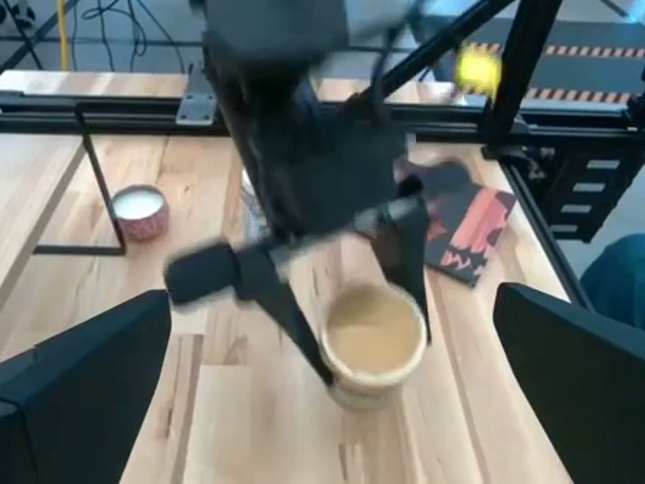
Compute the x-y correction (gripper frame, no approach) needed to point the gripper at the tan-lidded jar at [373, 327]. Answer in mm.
35 millimeters to the right, 87 millimeters down.
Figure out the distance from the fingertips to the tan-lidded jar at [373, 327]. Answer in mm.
Around 163 millimeters.
